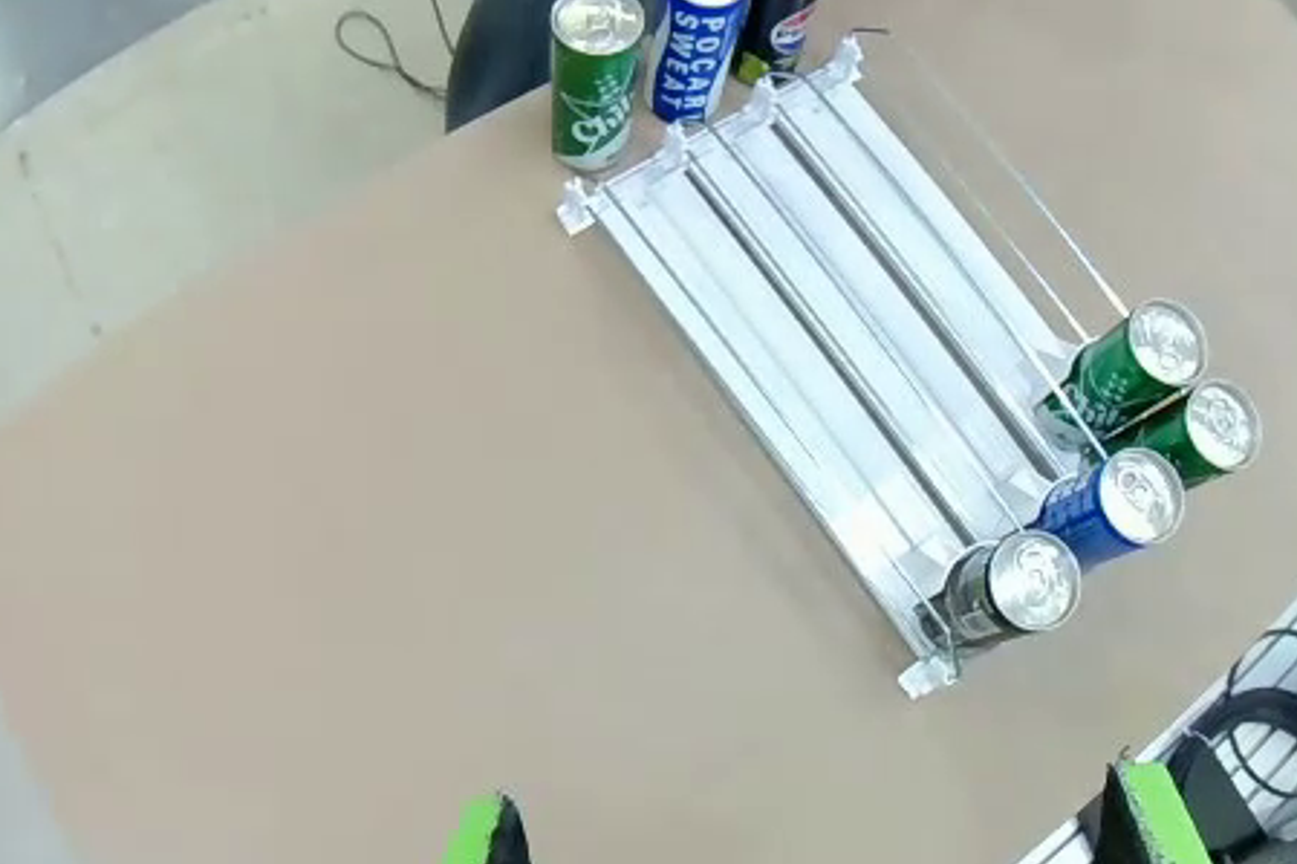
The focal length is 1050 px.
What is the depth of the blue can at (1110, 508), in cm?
55.4
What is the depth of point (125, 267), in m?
1.470
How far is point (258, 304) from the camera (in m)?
0.609
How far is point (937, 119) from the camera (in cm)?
71.7
